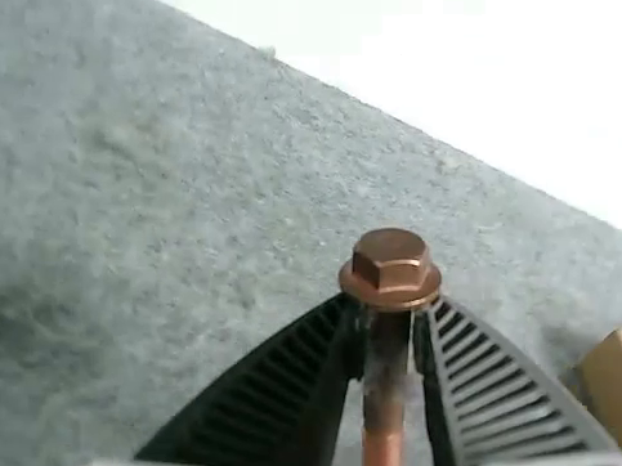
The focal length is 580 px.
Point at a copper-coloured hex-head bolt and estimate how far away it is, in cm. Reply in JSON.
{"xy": [390, 274], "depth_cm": 11.2}
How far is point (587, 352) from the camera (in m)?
0.379
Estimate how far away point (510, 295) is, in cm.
38.2
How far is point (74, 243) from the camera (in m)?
0.251
